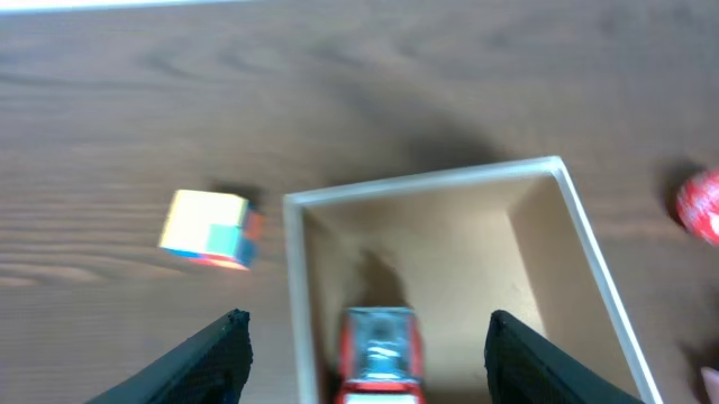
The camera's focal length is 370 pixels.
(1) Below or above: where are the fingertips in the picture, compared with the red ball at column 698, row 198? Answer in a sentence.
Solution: In the picture, the fingertips are below the red ball at column 698, row 198.
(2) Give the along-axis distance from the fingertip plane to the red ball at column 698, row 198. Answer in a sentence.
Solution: Only counting the approach direction, the red ball at column 698, row 198 is forward of the fingertip plane by 0.197m.
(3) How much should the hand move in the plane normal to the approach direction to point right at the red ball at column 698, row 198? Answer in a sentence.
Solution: To line the gripper up with the red ball at column 698, row 198 in its own frame, it should move 0.276m right and 0.054m down.
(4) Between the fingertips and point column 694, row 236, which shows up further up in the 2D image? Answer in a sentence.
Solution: Point column 694, row 236 is further up in the 2D image.
